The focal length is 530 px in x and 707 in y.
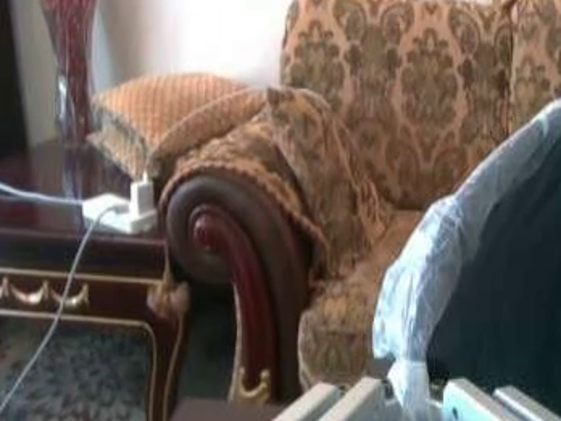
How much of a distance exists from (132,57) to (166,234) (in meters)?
1.087

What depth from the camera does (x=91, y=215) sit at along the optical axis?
1494 mm

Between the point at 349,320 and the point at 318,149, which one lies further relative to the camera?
the point at 318,149

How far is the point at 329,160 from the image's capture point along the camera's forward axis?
131.3 centimetres

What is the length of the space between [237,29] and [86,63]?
0.558 meters

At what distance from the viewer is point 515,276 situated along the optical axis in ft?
0.757

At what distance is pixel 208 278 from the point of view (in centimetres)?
129.1

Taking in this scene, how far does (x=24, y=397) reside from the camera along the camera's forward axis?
184.1 centimetres

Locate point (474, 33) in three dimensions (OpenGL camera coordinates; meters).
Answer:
(0.619, 0.429, -1.591)

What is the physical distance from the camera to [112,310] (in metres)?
1.485

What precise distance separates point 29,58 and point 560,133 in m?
2.448

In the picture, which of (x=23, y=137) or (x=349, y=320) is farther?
(x=23, y=137)

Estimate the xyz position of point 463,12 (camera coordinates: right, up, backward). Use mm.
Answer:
(587, 483, -1607)

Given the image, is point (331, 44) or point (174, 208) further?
point (331, 44)

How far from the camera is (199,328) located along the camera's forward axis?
1412 millimetres

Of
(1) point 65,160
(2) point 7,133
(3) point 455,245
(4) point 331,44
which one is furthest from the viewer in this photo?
(2) point 7,133

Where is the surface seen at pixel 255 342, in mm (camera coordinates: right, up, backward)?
(-53, -232, -1273)

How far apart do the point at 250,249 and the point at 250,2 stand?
1.053 metres

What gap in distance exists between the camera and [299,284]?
4.098 feet

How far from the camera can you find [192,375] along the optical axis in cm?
148.8

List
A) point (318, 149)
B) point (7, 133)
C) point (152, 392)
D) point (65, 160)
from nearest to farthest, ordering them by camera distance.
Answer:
point (318, 149) < point (152, 392) < point (65, 160) < point (7, 133)

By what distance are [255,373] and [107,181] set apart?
30.53 inches

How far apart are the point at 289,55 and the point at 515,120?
2.459 feet
